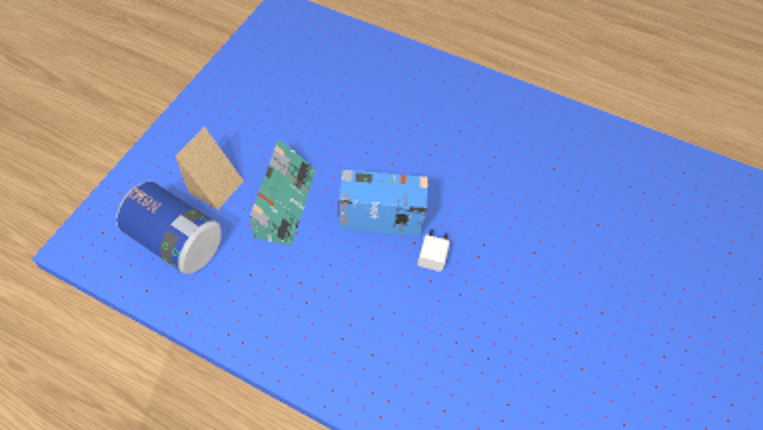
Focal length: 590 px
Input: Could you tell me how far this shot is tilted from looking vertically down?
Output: 33°.
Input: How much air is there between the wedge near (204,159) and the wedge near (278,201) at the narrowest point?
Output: 4.1 cm.
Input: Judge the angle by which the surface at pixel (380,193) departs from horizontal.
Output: 1°.
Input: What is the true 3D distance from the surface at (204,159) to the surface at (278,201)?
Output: 11.0 cm.
